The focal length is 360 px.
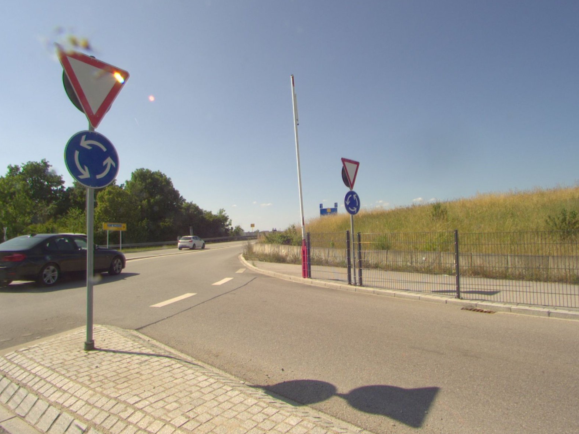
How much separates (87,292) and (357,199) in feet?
22.8

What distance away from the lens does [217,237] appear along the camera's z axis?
206 ft

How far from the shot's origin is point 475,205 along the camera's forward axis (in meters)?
21.6

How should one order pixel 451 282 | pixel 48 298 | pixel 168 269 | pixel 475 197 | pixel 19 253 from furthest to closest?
pixel 475 197 > pixel 168 269 > pixel 451 282 > pixel 19 253 > pixel 48 298

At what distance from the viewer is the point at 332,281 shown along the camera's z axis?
9817mm

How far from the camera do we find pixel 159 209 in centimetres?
6291

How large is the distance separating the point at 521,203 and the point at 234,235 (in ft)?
198

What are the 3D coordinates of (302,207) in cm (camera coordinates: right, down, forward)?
(37, -28, 1088)

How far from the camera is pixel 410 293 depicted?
7778 mm

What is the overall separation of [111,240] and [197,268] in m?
36.7

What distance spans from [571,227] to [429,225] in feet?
18.4

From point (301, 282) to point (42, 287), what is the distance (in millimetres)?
7040

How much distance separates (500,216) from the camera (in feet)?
54.3

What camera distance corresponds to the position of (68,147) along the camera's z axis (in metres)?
3.60

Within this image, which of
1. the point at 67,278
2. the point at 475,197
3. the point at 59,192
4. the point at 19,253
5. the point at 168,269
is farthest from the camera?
the point at 59,192

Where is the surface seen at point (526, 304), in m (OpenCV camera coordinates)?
(4.50, 1.60, 7.03)

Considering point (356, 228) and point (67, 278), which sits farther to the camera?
point (356, 228)

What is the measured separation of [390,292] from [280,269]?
6405mm

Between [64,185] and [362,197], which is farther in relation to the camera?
[64,185]

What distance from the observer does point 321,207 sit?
7262cm

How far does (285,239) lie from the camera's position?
2150cm

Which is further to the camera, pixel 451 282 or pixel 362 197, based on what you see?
pixel 451 282

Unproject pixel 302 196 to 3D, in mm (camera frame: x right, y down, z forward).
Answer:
(370, -576, 10873)
